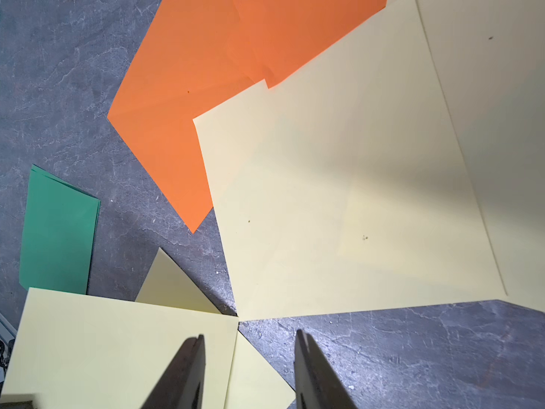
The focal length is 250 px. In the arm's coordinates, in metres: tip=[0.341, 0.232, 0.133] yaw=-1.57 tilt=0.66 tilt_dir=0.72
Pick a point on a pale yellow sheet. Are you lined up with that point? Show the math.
Pale yellow sheet: pixel (348, 216)
Going straight down, the gripper lands at: (314, 286)
Offset right in the image ≈ 0.026 m
Offset up in the image ≈ 0.053 m
Image right, in the arm's axes = (cos(yaw), sin(yaw)) = (cos(-1.57), sin(-1.57)) = (0.001, -1.000)
Image up, in the arm's axes = (-sin(yaw), cos(yaw)) = (1.000, 0.001)
Move = offset right × image right + offset up × image up = 0.026 × (0.001, -1.000) + 0.053 × (1.000, 0.001) = (0.053, -0.026) m
Goal = tip + move = (0.341, 0.232) + (0.053, -0.026) = (0.394, 0.206) m
Distance to move = √(0.053² + (-0.026)²) = 0.059 m
Lined up (within 0.02 m)? 0.059 ≥ 0.02, so no
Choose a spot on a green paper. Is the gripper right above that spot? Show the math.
Green paper: pixel (61, 209)
Going straight down, the gripper lands at: (314, 286)
Offset right in the image ≈ -0.370 m
Offset up in the image ≈ 0.063 m
Image right, in the arm's axes = (cos(yaw), sin(yaw)) = (cos(-1.57), sin(-1.57)) = (0.001, -1.000)
Image up, in the arm's axes = (-sin(yaw), cos(yaw)) = (1.000, 0.001)
Move = offset right × image right + offset up × image up = -0.370 × (0.001, -1.000) + 0.063 × (1.000, 0.001) = (0.063, 0.370) m
Goal = tip + move = (0.341, 0.232) + (0.063, 0.370) = (0.404, 0.602) m
Distance to move = √(0.063² + 0.370²) = 0.375 m
Lined up (within 0.02 m)? 0.375 ≥ 0.02, so no
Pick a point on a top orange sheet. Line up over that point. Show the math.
Top orange sheet: pixel (214, 45)
Going straight down, the gripper lands at: (314, 286)
Offset right in the image ≈ -0.093 m
Offset up in the image ≈ 0.206 m
Image right, in the arm's axes = (cos(yaw), sin(yaw)) = (cos(-1.57), sin(-1.57)) = (0.001, -1.000)
Image up, in the arm's axes = (-sin(yaw), cos(yaw)) = (1.000, 0.001)
Move = offset right × image right + offset up × image up = -0.093 × (0.001, -1.000) + 0.206 × (1.000, 0.001) = (0.206, 0.093) m
Goal = tip + move = (0.341, 0.232) + (0.206, 0.093) = (0.547, 0.325) m
Distance to move = √(0.206² + 0.093²) = 0.226 m
Lined up to begin with (within 0.02 m)? 0.226 ≥ 0.02, so no
